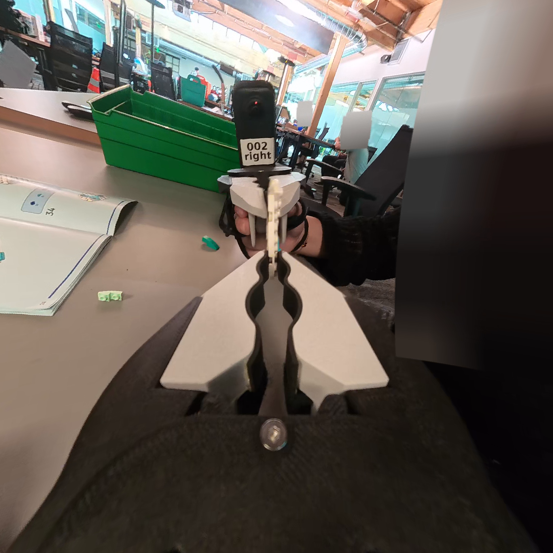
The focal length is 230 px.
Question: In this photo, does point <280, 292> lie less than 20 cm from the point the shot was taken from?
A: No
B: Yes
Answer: A: No

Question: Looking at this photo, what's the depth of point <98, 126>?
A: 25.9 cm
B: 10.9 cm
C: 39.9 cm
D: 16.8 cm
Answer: C: 39.9 cm

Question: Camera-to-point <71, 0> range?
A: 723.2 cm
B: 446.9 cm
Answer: B: 446.9 cm

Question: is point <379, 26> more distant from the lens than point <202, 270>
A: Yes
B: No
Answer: A: Yes

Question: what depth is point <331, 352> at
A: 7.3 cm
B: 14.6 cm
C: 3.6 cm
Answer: A: 7.3 cm

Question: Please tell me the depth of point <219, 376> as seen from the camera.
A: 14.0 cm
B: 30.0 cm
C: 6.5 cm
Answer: C: 6.5 cm

